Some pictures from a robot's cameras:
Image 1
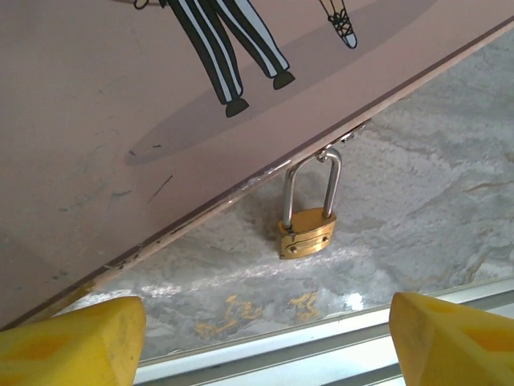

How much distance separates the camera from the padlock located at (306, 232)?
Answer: 16.5cm
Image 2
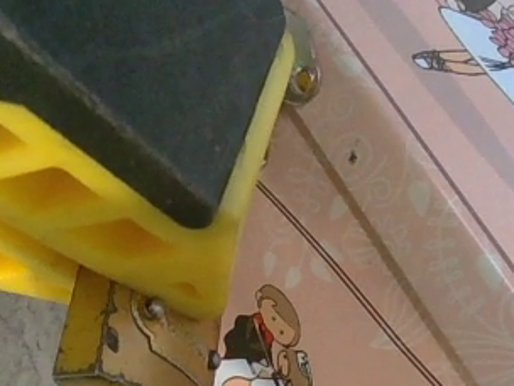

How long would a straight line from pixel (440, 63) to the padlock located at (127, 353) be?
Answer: 8.7cm
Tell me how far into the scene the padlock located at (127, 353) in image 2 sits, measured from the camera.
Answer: 8.1cm
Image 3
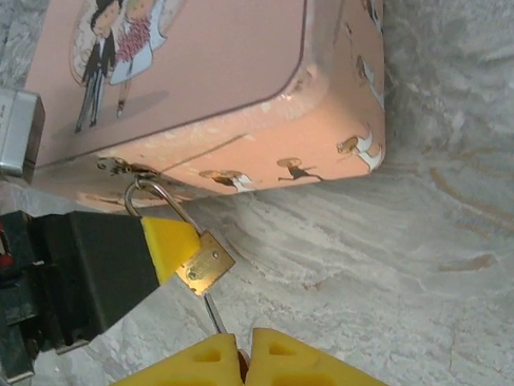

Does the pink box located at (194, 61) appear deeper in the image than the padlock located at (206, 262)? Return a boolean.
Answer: False
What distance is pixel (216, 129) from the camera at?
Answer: 17.6cm
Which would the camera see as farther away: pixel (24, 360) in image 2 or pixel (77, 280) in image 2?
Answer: Pixel (24, 360) in image 2
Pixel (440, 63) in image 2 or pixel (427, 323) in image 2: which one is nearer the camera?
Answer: Pixel (427, 323) in image 2
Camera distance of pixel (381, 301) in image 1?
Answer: 19.3cm
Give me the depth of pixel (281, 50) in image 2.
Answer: 8.5cm
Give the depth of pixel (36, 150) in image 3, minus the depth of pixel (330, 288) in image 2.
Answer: 7.4cm
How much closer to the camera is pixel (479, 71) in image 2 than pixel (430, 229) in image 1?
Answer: 5.8cm
